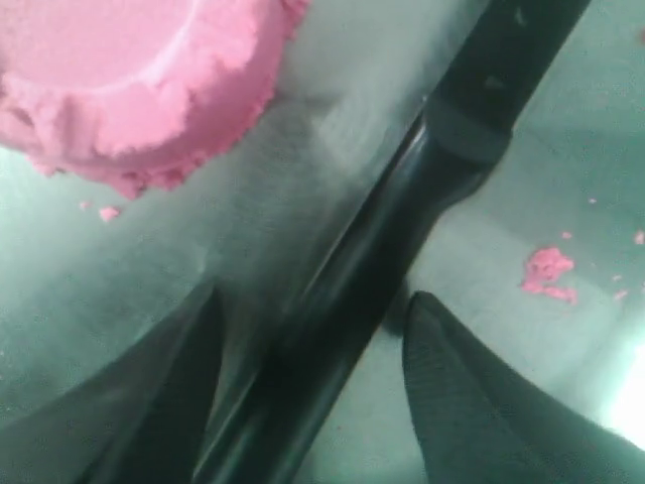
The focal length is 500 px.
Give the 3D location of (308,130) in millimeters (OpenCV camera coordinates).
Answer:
(-3, -23, 127)

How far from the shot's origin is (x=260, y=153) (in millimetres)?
127

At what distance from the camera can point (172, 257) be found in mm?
127

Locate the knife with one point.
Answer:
(398, 227)

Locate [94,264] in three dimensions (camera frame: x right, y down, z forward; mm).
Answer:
(-57, 11, 125)

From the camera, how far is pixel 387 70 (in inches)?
5.02

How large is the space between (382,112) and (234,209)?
4.6 cm

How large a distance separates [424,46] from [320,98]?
30mm

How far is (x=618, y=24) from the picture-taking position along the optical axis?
5.12 inches

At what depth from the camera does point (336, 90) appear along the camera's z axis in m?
0.13

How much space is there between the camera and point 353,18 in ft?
0.41

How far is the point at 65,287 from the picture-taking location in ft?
0.41

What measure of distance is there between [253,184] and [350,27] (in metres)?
0.05

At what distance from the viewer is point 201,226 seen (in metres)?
0.13
